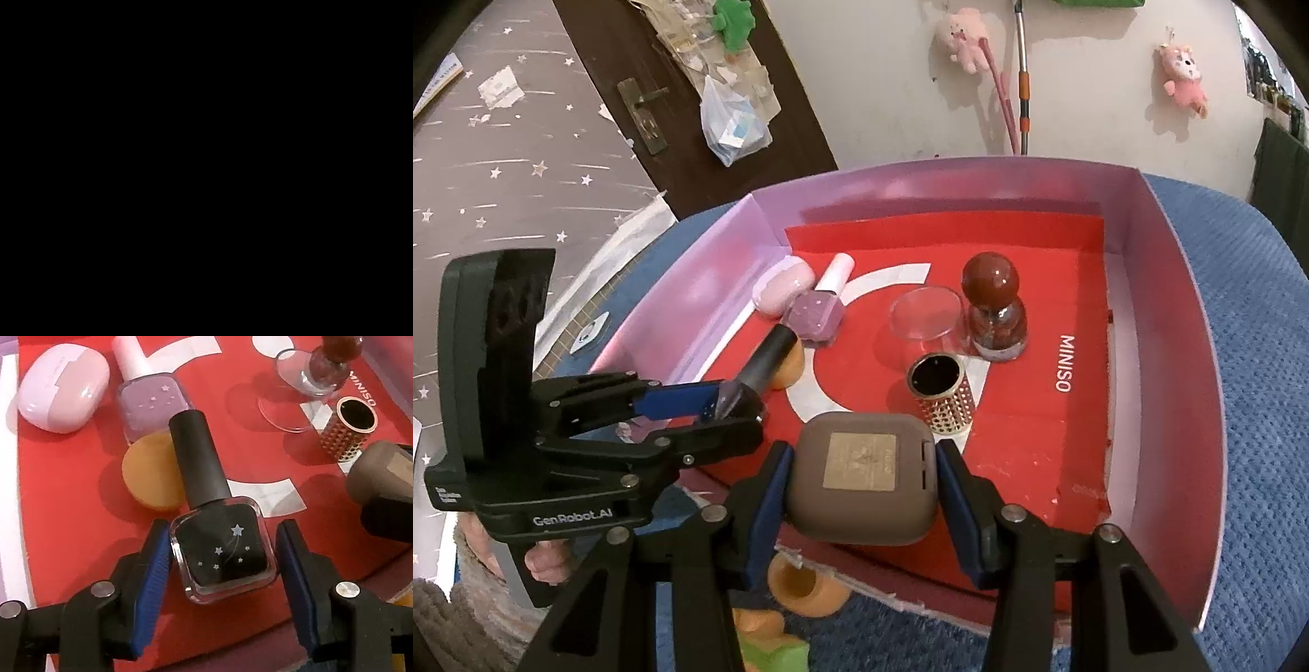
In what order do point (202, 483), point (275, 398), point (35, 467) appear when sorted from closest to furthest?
point (202, 483) < point (35, 467) < point (275, 398)

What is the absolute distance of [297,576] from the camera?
8.9 cm

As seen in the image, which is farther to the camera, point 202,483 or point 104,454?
point 104,454

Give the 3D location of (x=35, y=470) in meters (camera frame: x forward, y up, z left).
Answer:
(0.144, 0.014, 0.086)

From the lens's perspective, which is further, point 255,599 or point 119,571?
point 255,599

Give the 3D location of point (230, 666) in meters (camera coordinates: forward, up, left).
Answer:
(0.107, -0.060, -0.008)

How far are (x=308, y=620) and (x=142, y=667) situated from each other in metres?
0.07

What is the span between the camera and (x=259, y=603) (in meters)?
0.14

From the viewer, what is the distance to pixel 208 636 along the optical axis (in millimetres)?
126

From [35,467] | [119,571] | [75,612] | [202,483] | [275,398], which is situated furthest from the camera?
[275,398]

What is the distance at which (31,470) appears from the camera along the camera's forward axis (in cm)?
14.4

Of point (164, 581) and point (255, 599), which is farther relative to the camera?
point (255, 599)

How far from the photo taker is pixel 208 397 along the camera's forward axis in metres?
0.18

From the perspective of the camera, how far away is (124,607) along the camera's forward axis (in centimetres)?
8.0

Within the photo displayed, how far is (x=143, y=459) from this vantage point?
13.6 centimetres

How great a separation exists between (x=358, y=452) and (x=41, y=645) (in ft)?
0.61

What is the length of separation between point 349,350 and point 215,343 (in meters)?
0.09

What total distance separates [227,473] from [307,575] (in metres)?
0.08

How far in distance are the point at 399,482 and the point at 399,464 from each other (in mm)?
13

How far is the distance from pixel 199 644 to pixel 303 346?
0.687ft

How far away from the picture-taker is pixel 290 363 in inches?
7.69

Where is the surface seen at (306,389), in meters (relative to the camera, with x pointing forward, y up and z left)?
(0.184, 0.071, -0.063)

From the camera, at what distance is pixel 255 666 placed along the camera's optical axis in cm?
9.9
